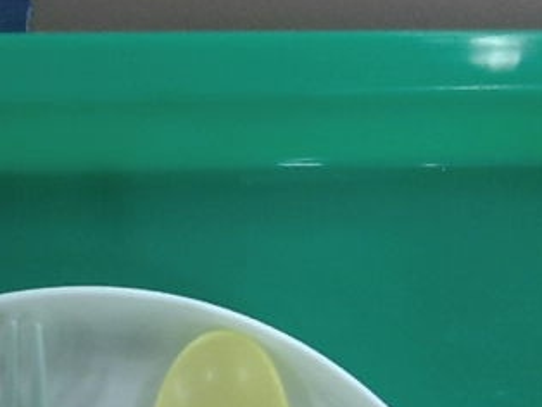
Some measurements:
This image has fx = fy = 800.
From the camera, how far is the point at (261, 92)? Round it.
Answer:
0.17 m or so.
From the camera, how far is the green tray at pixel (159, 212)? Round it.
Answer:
0.19 m or so.
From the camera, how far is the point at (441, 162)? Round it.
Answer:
0.21 m or so.
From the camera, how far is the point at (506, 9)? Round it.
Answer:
0.22 m or so.
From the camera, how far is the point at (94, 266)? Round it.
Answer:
0.19 m or so.
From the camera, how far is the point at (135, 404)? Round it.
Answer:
0.18 m or so.
